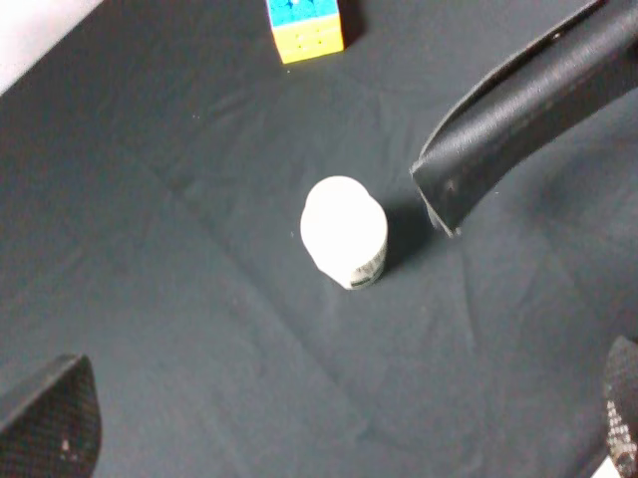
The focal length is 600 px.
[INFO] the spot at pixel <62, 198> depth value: 54.8 cm.
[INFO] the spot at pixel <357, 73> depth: 54.0 cm.
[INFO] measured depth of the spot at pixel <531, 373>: 47.1 cm.
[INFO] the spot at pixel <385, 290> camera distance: 49.7 cm.
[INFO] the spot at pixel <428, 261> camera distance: 49.9 cm.
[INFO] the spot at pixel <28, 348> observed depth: 51.6 cm.
